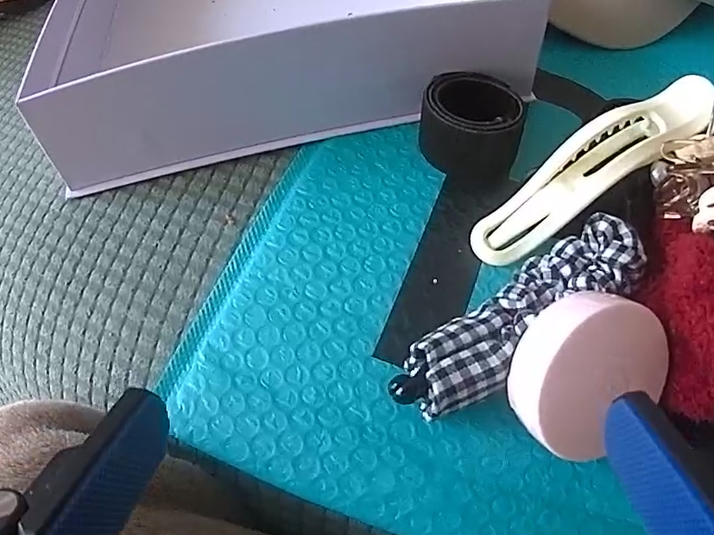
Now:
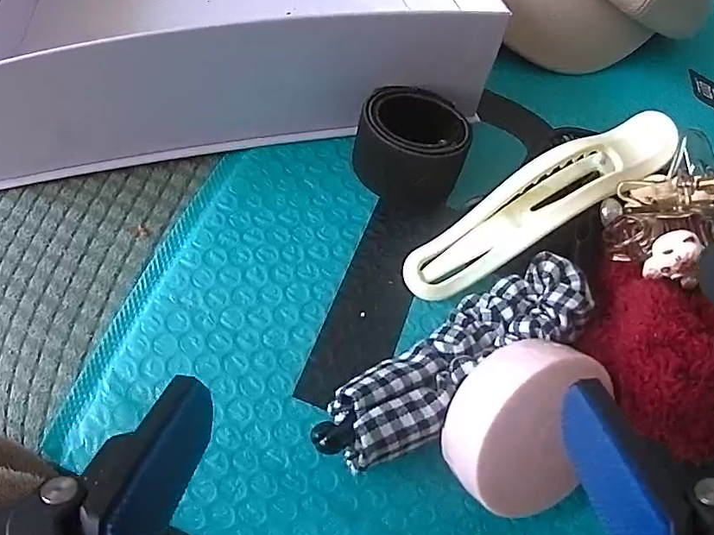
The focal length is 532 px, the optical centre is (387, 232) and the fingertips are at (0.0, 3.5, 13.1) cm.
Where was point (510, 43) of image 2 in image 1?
[558, 24]
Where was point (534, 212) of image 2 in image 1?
[587, 177]
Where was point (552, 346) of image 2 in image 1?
[607, 296]
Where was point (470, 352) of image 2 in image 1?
[531, 306]
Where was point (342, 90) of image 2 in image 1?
[404, 79]
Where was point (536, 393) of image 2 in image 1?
[590, 338]
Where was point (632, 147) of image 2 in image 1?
[675, 110]
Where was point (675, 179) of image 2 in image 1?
out of view
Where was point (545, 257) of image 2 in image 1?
[598, 218]
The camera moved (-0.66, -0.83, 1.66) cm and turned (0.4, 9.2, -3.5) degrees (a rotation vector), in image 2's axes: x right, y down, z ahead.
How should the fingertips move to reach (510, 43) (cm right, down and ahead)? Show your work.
Match in image 1: (558, 24)
Lens distortion: too large to triangulate
Estimated depth ~ 26.5 cm
Right of the camera ~ 6.5 cm
Down from the camera ~ -10.0 cm
Offset = (right, down, depth) - fingertips = (6.5, -10.0, 26.5) - (0.0, 3.5, 13.1) = (6.5, -13.5, 13.4) cm
Between the fingers? no
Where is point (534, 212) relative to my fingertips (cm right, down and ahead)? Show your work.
Match in image 1: (587, 177)
Lens distortion: too large to triangulate
Estimated depth ~ 17.0 cm
Right of the camera = (x - centre x) * depth / focal length = (534 - 387) * 17.0 / 532 = 4.7 cm
Down from the camera = (y - centre y) * depth / focal length = (212 - 232) * 17.0 / 532 = -0.6 cm
Offset = (right, down, depth) - fingertips = (4.7, -0.6, 17.0) - (0.0, 3.5, 13.1) = (4.7, -4.1, 3.9) cm
Between the fingers? no
